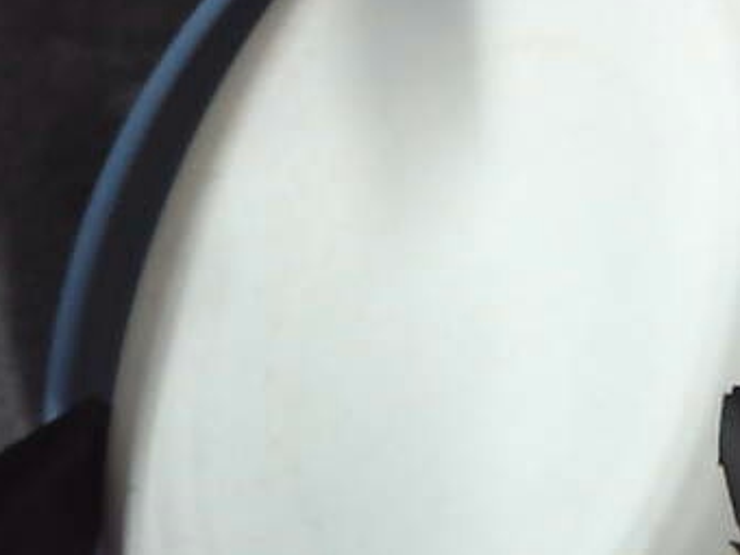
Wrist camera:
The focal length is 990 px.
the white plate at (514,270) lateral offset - Right 2 centimeters.
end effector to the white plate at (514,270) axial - 7 centimeters.
